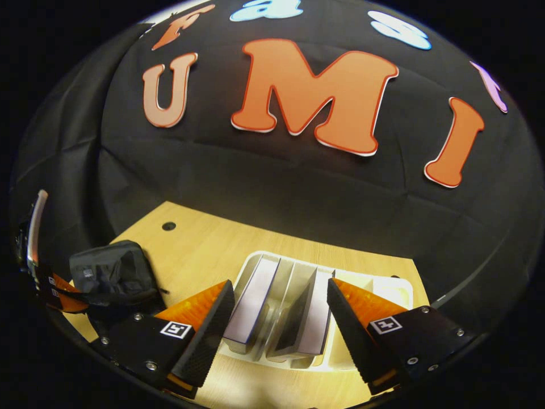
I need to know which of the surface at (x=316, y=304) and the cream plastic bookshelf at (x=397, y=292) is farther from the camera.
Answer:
the cream plastic bookshelf at (x=397, y=292)
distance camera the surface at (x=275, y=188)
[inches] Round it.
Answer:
21 inches
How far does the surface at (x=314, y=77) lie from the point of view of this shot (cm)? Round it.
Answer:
30 centimetres
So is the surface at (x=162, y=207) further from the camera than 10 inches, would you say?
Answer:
yes
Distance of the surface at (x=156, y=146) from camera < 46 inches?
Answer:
yes
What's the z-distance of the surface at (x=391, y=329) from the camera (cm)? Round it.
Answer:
5 centimetres
